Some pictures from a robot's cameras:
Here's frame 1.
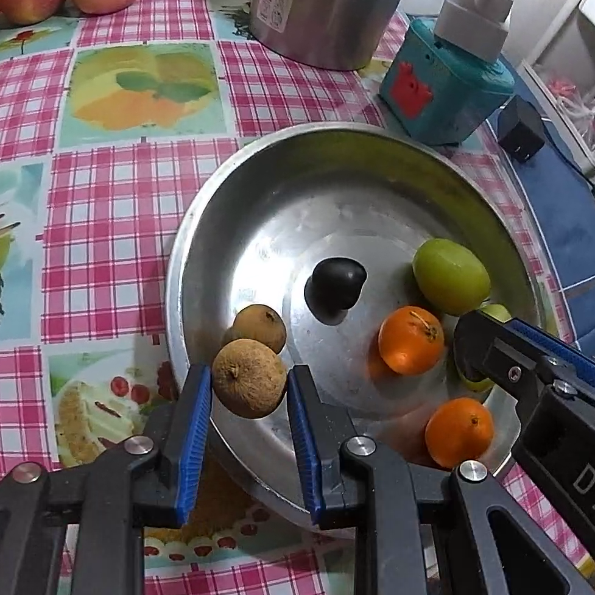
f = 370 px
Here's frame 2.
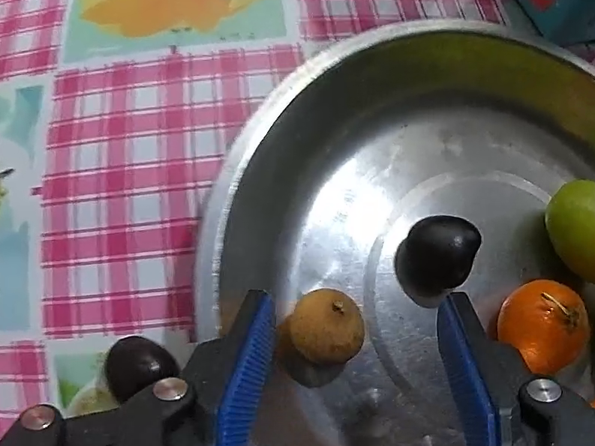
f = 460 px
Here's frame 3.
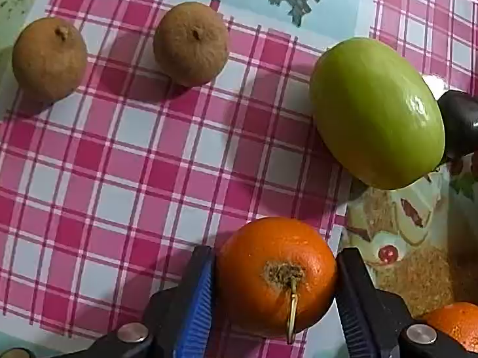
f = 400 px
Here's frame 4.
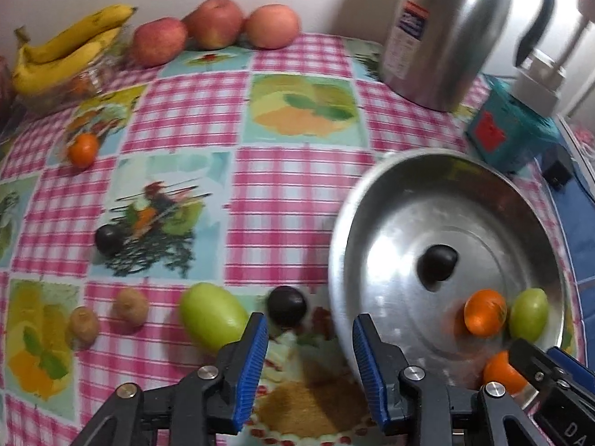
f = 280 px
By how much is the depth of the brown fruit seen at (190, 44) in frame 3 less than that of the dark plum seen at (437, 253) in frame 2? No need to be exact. 5 centimetres
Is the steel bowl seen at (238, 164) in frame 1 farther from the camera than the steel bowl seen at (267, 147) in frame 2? yep
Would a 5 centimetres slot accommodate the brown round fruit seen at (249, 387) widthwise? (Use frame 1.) yep
